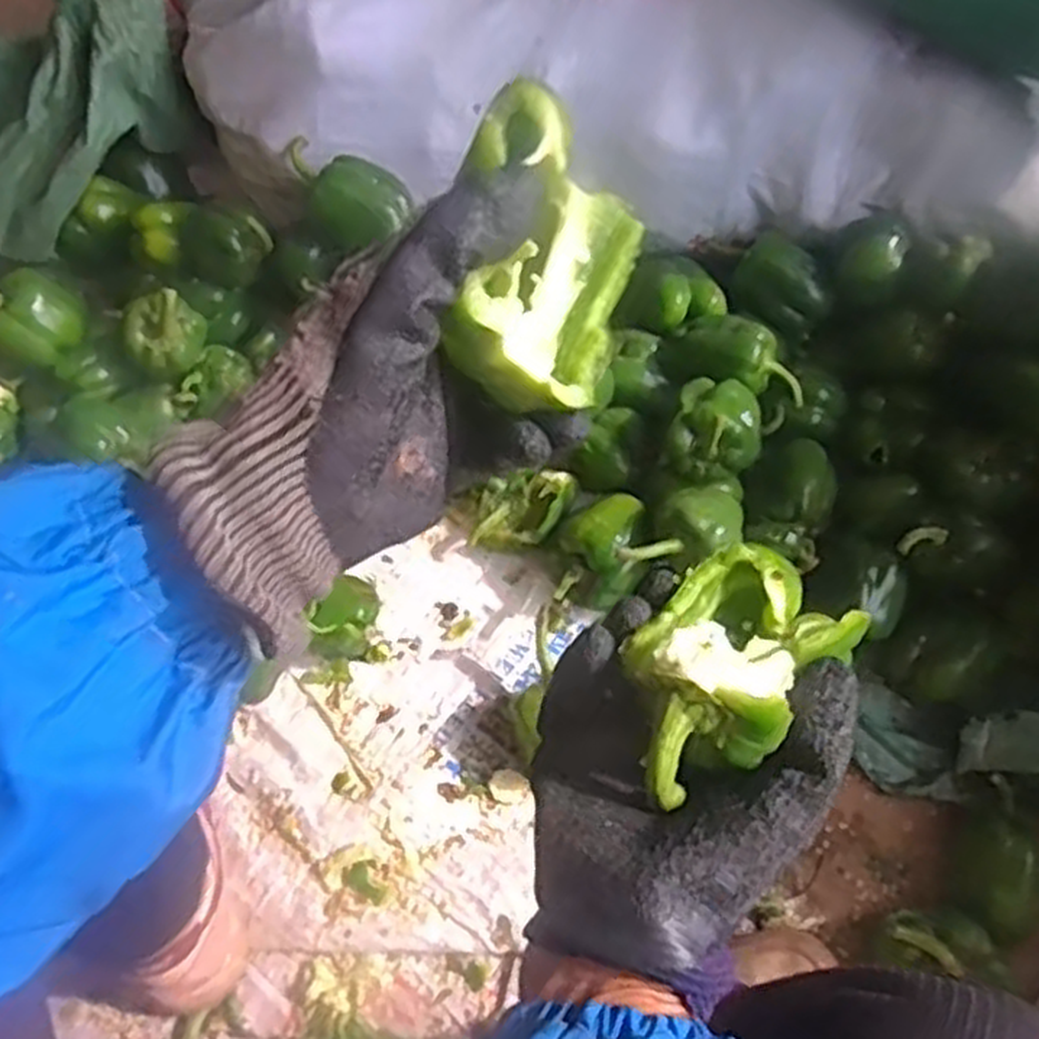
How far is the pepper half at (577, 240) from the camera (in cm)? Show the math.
Edge pixels: (551, 92), (505, 408)
True size ≈ 9.9 cm
Size in pixels = √((551 - 505)² + (408 - 92)²) = 319 px
Focal length ≈ 970 px
Depth = focal length · true size / size in pixels = 970 · 9.9 / 319 = 30.1 cm
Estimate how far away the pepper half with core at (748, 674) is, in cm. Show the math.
Edge pixels: (852, 610), (675, 809)
True size ≈ 9.6 cm
Size in pixels = √((852 - 675)² + (809 - 610)²) = 266 px
Depth = focal length · true size / size in pixels = 970 · 9.6 / 266 = 35.0 cm
